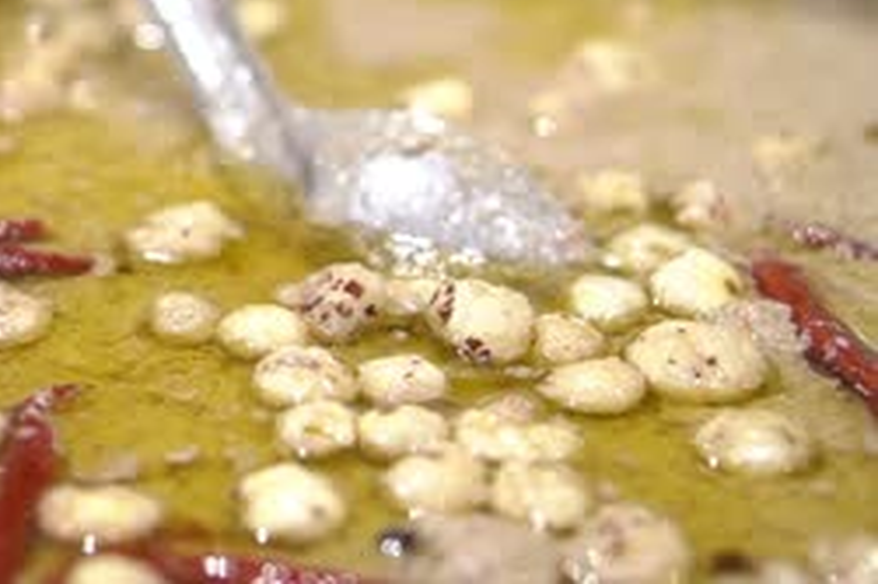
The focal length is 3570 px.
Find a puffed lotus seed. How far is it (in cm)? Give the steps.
Position in the image: (697, 361)
Edges: (624, 351), (767, 372)
Size in pixels = sqrt((767 - 624)**2 + (372 - 351)**2) = 145 px
True size ~ 1.9 cm
Distance from the camera = focal length * true size / size in pixels = 3570 * 1.9 / 145 = 46.8 cm
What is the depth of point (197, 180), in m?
0.53
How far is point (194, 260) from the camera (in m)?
0.50
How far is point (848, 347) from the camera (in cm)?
47.1
